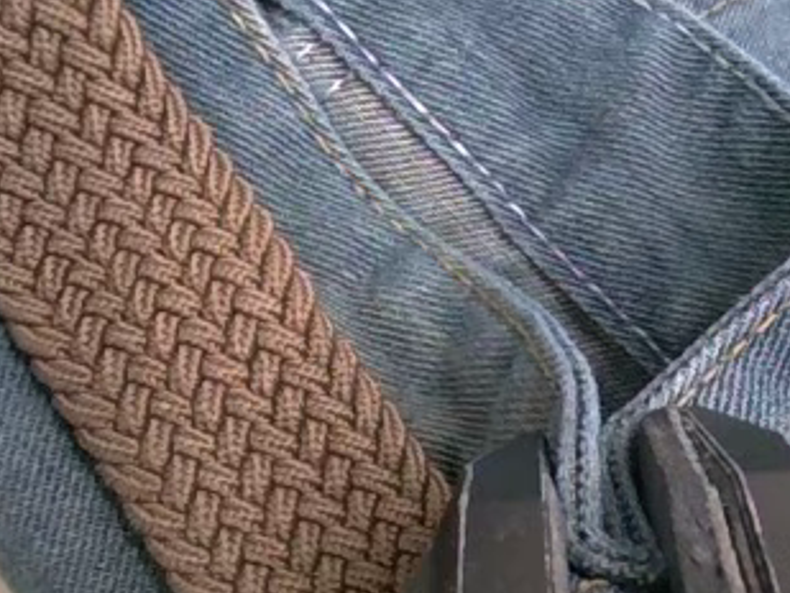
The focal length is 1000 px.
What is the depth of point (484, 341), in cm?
10.3
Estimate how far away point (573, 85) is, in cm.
12.1
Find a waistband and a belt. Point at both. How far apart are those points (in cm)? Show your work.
Waistband: pixel (750, 308), depth ≈ 10.0 cm
Belt: pixel (111, 282), depth ≈ 9.5 cm
Gap across the image ≈ 6.2 cm
Depth gap = 10.0 - 9.5 = 0.5 cm
Straight-line distance = √(gap across the image² + depth gap²) = √(6.2² + 0.5²) = 6.2 cm
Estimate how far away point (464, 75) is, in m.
0.120
